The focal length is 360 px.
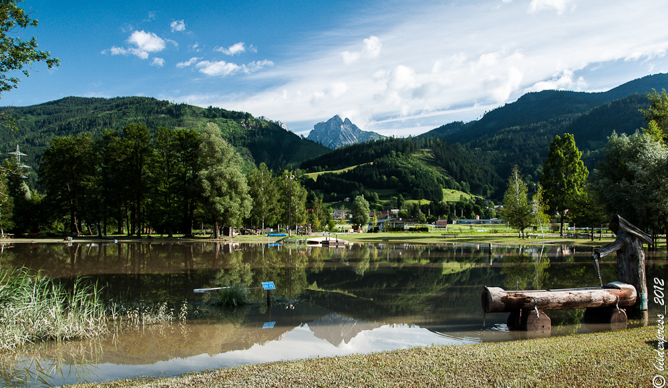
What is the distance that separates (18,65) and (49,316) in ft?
24.2

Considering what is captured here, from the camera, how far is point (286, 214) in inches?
2135

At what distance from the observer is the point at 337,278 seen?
52.1 ft

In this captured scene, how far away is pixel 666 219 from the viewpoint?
22.4 metres

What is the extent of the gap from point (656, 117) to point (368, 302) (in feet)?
98.8

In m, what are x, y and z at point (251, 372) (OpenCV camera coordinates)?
(-1.23, 2.68, 5.31)

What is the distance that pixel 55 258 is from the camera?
22203 mm

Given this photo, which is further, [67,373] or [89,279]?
[89,279]

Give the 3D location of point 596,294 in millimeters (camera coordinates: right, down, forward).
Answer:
(6300, 2418, 8516)

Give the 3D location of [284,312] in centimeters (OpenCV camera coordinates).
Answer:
(-139, 330, 991)

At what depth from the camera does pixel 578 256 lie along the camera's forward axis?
23969mm

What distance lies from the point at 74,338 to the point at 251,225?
53.2 metres

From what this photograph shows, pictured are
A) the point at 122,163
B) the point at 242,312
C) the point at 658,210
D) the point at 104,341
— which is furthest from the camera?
the point at 122,163

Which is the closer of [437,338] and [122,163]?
[437,338]

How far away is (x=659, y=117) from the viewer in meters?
27.0

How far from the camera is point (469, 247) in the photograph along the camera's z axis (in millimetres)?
33562

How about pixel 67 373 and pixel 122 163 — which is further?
pixel 122 163

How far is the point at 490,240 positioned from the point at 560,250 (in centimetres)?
1225

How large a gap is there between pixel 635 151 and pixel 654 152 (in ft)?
13.0

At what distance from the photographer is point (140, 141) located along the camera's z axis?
140ft

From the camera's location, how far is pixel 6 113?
9.96m

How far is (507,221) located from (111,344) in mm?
47380

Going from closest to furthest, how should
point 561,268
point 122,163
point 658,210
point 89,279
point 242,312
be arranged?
point 242,312, point 89,279, point 561,268, point 658,210, point 122,163
